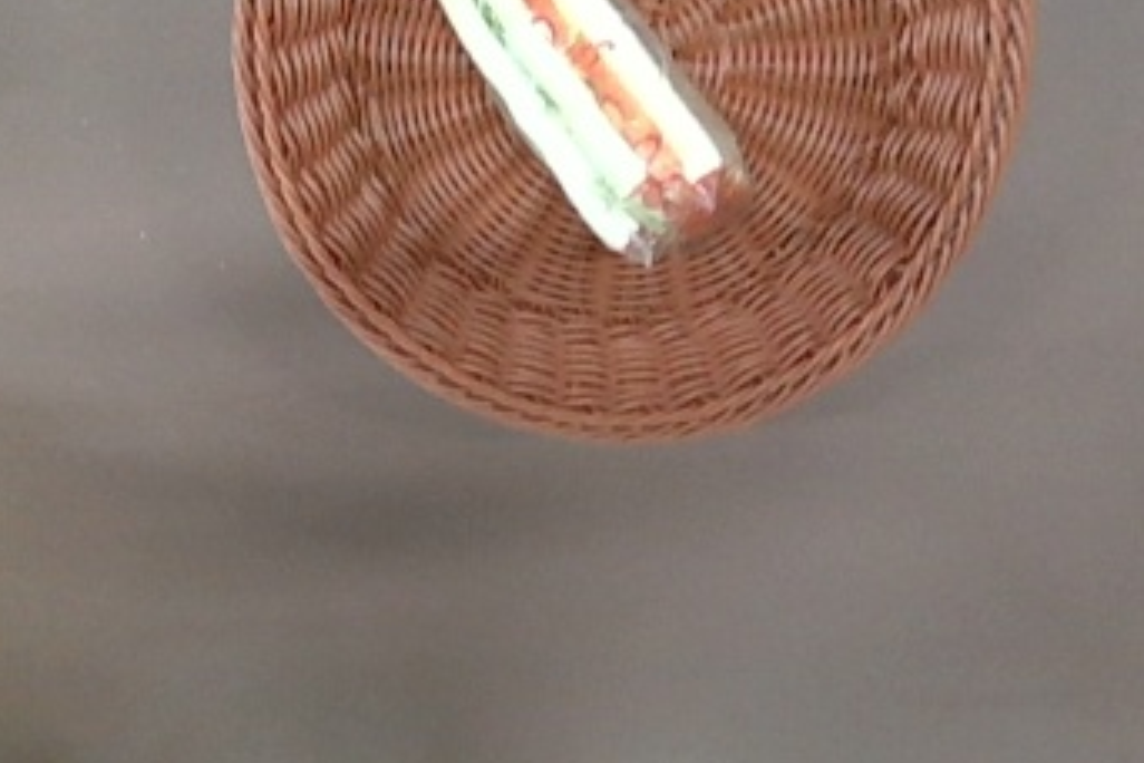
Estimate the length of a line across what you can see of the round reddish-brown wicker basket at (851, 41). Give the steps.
Real span ≈ 28.9 cm
Opposite edges: (235, 50), (1028, 50)
Span in pixels = 1028 - 235 = 793 px
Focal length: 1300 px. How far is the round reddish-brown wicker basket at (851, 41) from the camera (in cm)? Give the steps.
Depth = focal length · real span / span in pixels = 1300 · 28.9 / 793 = 47.4 cm
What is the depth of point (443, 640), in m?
0.640
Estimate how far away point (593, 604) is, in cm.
62.7
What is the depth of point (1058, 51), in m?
0.516
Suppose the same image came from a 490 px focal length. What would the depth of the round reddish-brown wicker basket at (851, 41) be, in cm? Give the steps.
Depth = focal length · real span / span in pixels = 490 · 28.9 / 793 = 17.9 cm
